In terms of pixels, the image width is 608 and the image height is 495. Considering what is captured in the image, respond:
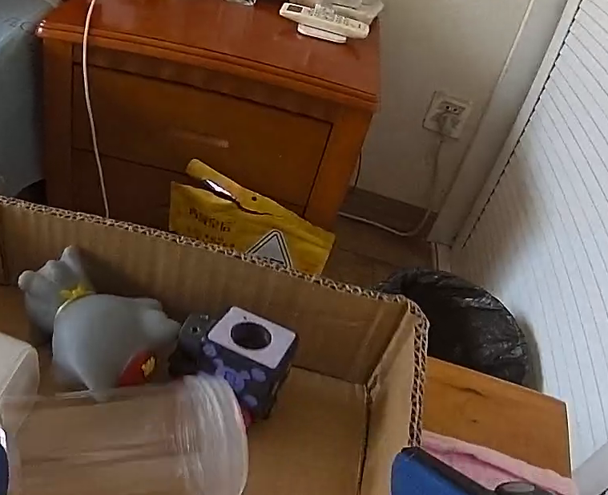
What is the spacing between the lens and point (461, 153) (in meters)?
1.26

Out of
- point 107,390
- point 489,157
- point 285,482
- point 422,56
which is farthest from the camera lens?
point 489,157

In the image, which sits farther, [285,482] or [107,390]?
[285,482]

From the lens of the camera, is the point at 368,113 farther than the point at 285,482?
Yes

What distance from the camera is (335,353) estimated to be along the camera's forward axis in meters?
0.30

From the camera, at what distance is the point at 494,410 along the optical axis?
34.0 cm

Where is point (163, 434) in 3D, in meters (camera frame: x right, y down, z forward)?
(-0.052, 0.071, 0.215)

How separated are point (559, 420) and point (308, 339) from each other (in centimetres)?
18.7

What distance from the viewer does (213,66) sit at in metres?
0.76

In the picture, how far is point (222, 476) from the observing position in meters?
0.22

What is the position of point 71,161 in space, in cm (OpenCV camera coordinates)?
(-36.1, -14.1, 88.7)

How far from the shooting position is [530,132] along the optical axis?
1083 millimetres

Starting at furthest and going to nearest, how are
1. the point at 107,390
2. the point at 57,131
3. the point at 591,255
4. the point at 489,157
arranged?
the point at 489,157 > the point at 57,131 > the point at 591,255 > the point at 107,390

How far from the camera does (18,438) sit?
19.4cm

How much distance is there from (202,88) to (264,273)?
0.57 meters

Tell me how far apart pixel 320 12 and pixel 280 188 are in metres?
0.28

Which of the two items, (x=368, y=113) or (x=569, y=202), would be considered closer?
(x=368, y=113)

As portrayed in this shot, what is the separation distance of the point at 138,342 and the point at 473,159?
3.651ft

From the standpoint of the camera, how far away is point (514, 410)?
345mm

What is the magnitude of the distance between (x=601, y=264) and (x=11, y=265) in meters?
0.71

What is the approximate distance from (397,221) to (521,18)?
1.794 feet

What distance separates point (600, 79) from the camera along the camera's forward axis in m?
0.84

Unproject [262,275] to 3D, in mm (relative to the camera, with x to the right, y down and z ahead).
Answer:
(-19, 13, 275)
